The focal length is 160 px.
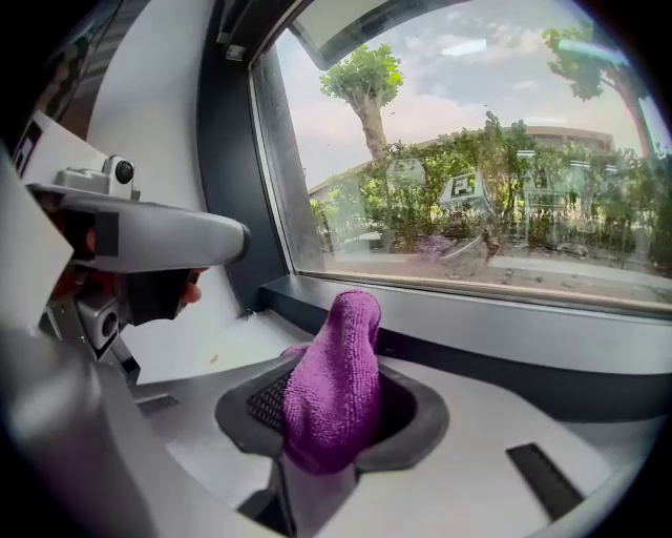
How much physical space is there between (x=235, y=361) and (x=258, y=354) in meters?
0.035

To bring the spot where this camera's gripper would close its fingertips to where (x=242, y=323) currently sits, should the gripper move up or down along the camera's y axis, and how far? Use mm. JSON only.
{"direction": "down", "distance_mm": 41}

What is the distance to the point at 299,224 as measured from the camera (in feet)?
0.981

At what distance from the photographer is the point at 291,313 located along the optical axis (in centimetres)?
22.5

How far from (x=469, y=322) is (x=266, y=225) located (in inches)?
12.76

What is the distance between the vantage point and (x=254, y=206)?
261 mm

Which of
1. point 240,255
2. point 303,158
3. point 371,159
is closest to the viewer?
point 240,255

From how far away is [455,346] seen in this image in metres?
0.080

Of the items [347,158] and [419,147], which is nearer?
[419,147]

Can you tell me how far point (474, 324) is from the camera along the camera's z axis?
0.090 metres

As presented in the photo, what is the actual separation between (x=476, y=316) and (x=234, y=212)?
0.345 m

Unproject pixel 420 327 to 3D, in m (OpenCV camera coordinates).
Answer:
(0.061, 0.039, 0.105)

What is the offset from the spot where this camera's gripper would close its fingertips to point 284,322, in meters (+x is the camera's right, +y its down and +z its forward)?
(-0.078, 0.025, 0.138)

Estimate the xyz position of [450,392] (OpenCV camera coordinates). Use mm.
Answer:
(79, 82, 80)

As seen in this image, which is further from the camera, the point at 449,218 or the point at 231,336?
the point at 231,336

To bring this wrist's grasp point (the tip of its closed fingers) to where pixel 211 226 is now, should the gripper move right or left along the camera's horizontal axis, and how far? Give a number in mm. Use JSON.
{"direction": "left", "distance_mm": 47}

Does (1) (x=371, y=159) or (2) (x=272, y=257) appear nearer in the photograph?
(1) (x=371, y=159)

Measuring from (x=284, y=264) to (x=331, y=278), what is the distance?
0.120 m

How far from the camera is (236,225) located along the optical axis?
0.222ft

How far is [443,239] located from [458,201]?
1.59 inches

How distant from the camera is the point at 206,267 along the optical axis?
61mm

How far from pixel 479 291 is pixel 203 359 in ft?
1.194

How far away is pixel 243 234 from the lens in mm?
70

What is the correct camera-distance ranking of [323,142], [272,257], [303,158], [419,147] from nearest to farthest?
[419,147] < [323,142] < [303,158] < [272,257]

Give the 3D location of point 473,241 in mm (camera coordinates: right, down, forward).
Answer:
(131, -31, 123)

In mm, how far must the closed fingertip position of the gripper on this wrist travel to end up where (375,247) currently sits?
144

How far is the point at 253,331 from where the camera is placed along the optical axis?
0.237m
